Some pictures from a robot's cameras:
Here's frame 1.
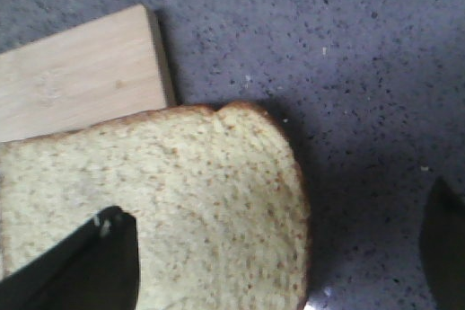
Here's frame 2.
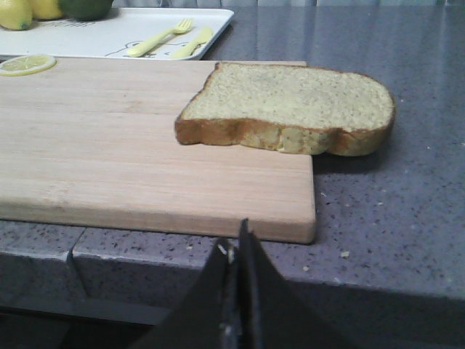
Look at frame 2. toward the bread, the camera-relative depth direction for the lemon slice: closer
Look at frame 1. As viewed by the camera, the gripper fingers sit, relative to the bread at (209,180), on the right.
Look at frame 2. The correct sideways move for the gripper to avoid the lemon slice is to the right.
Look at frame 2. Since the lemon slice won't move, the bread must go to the left in the image to meet it.
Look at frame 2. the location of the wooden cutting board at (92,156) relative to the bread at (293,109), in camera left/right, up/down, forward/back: 133 millimetres left, 33 millimetres down and 11 millimetres back
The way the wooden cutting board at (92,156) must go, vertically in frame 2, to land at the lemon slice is up.
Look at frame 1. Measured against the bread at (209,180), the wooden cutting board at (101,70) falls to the left in the image.
